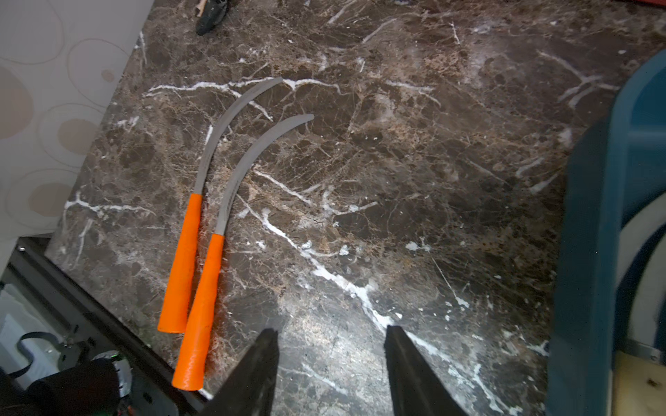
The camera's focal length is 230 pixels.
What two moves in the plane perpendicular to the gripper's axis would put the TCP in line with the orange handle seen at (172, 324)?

left 170 mm, then down 125 mm

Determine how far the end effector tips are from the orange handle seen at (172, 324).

235 mm

